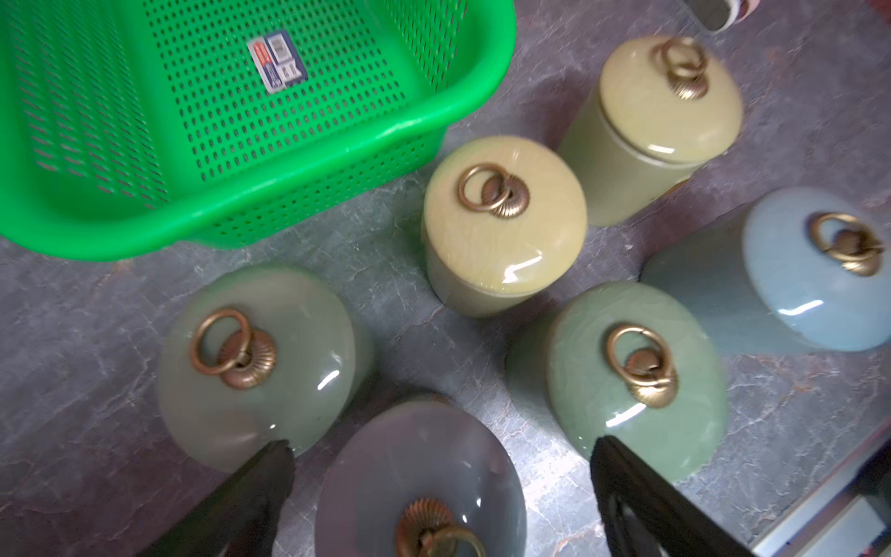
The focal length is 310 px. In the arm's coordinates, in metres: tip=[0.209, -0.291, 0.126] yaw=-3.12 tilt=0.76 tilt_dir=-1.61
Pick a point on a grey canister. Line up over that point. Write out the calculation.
Grey canister: at (420, 473)
Spot straight below the gripper: (440, 446)
Error right in the picture ≈ -0.006 m
Error up in the picture ≈ -0.007 m
Picture right, in the arm's axes = (cos(yaw), sin(yaw)) = (cos(-3.12), sin(-3.12)) = (-1.000, -0.022)
Picture up, in the arm's axes = (-sin(yaw), cos(yaw)) = (0.022, -1.000)
Move = error right · picture right + error up · picture up = -0.006 · (-1.000, -0.022) + (-0.007) · (0.022, -1.000) = (0.006, 0.007) m
Target = tip + move = (0.209, -0.291) + (0.006, 0.007) = (0.215, -0.284) m
Length of the move = √(0.006² + 0.007²) = 0.009 m
Already lined up (within 0.02 m)? 0.009 < 0.02, so yes
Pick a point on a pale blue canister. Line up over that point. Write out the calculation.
Pale blue canister: at (790, 275)
Spot straight below the gripper: (440, 446)
Error right in the picture ≈ 0.166 m
Error up in the picture ≈ 0.062 m
Picture right, in the arm's axes = (cos(yaw), sin(yaw)) = (cos(-3.12), sin(-3.12)) = (-1.000, -0.022)
Picture up, in the arm's axes = (-sin(yaw), cos(yaw)) = (0.022, -1.000)
Move = error right · picture right + error up · picture up = 0.166 · (-1.000, -0.022) + 0.062 · (0.022, -1.000) = (-0.165, -0.066) m
Target = tip + move = (0.209, -0.291) + (-0.165, -0.066) = (0.044, -0.357) m
Length of the move = √((-0.165)² + (-0.066)²) = 0.178 m
Already lined up (within 0.02 m)? 0.178 ≥ 0.02, so no
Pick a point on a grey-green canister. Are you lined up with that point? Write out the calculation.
Grey-green canister: at (260, 367)
Spot straight below the gripper: (440, 446)
Error right in the picture ≈ -0.067 m
Error up in the picture ≈ 0.024 m
Picture right, in the arm's axes = (cos(yaw), sin(yaw)) = (cos(-3.12), sin(-3.12)) = (-1.000, -0.022)
Picture up, in the arm's axes = (-sin(yaw), cos(yaw)) = (0.022, -1.000)
Move = error right · picture right + error up · picture up = -0.067 · (-1.000, -0.022) + 0.024 · (0.022, -1.000) = (0.068, -0.023) m
Target = tip + move = (0.209, -0.291) + (0.068, -0.023) = (0.277, -0.314) m
Length of the move = √(0.068² + (-0.023)²) = 0.072 m
Lined up (within 0.02 m)? 0.072 ≥ 0.02, so no
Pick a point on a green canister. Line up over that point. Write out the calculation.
Green canister: at (622, 381)
Spot straight below the gripper: (440, 446)
Error right in the picture ≈ 0.074 m
Error up in the picture ≈ 0.019 m
Picture right, in the arm's axes = (cos(yaw), sin(yaw)) = (cos(-3.12), sin(-3.12)) = (-1.000, -0.022)
Picture up, in the arm's axes = (-sin(yaw), cos(yaw)) = (0.022, -1.000)
Move = error right · picture right + error up · picture up = 0.074 · (-1.000, -0.022) + 0.019 · (0.022, -1.000) = (-0.074, -0.021) m
Target = tip + move = (0.209, -0.291) + (-0.074, -0.021) = (0.135, -0.312) m
Length of the move = √((-0.074)² + (-0.021)²) = 0.077 m
Already lined up (within 0.02 m)? 0.077 ≥ 0.02, so no
